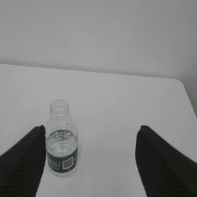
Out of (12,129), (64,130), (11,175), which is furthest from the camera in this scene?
(12,129)

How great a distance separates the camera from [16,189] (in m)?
0.077

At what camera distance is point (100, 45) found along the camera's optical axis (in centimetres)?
61.1

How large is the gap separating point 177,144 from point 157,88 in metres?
0.200

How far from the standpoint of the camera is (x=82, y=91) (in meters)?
0.589

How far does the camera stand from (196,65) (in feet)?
2.087

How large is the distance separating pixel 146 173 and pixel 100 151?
35.0 cm

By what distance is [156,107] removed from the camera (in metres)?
0.560

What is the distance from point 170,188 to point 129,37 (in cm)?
55.5

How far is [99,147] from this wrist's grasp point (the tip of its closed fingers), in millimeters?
342

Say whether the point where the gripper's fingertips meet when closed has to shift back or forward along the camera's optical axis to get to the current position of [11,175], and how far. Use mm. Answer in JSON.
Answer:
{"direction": "back", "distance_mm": 50}

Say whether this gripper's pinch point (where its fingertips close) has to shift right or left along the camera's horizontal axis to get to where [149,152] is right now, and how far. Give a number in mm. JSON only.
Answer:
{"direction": "right", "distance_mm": 30}

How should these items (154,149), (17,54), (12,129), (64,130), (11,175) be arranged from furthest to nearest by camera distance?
(17,54) > (12,129) > (64,130) > (154,149) > (11,175)

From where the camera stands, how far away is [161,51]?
61.2 centimetres

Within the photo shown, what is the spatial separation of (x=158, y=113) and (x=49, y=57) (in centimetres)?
38.0

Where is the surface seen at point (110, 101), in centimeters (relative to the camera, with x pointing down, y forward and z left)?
(1.0, 56.5, -3.4)

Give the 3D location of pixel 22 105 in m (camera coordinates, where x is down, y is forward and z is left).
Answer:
(0.018, 0.531, 0.201)

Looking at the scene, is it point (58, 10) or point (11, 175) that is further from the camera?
point (58, 10)

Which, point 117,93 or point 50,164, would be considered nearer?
point 50,164

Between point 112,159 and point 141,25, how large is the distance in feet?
1.199

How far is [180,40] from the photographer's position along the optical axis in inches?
22.97

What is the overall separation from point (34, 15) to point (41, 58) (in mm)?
143

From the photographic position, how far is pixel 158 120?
52.6 centimetres

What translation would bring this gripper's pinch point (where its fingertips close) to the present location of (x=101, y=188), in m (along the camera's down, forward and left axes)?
(0.148, 0.264, -0.011)

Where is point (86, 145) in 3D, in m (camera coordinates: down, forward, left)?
(0.105, 0.454, 0.026)

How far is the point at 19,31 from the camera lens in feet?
1.960
